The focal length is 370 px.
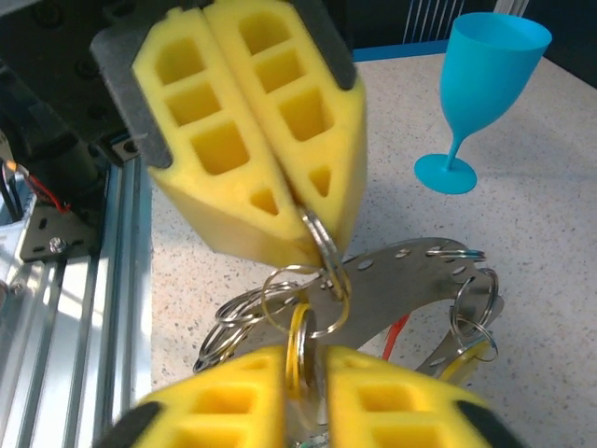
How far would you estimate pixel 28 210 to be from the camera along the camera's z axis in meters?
0.390

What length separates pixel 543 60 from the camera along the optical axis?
668 mm

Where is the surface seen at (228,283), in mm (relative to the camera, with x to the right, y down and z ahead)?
(-66, 51, 334)

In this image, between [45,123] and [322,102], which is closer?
[322,102]

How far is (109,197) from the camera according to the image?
0.407m

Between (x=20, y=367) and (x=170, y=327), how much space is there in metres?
0.113

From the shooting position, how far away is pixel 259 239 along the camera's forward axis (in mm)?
77

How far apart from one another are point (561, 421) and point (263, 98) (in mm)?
316

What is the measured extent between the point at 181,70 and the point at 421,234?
1.094 feet

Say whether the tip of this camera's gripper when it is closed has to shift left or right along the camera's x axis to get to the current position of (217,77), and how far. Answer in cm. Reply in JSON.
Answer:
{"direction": "left", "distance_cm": 2.0}

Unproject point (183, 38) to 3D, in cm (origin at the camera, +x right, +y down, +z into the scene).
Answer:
(-2.7, -4.3, 8.3)

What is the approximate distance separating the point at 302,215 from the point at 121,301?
11.98 inches

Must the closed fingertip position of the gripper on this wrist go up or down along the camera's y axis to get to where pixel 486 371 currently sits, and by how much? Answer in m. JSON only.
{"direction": "down", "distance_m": 0.078}

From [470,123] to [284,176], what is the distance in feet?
1.146

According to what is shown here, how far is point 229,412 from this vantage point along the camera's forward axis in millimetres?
72

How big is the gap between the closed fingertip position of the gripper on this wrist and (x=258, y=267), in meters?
0.257

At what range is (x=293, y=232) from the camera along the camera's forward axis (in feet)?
0.239

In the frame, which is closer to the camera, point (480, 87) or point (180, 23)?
point (180, 23)

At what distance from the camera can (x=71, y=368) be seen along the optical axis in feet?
0.921

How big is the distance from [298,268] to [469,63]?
31.7cm

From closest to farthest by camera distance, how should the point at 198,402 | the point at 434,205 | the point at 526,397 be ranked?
1. the point at 198,402
2. the point at 526,397
3. the point at 434,205

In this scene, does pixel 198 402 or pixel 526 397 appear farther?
pixel 526 397

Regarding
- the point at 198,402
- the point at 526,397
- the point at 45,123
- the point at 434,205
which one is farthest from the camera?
the point at 434,205

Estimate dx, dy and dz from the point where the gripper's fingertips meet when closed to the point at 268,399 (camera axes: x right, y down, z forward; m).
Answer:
(-0.007, -0.004, -0.029)

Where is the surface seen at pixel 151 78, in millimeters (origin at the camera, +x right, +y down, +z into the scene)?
(-33, -33, 80)

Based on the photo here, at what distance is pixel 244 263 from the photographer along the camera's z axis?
1.145ft

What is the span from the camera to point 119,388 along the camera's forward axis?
0.274 m
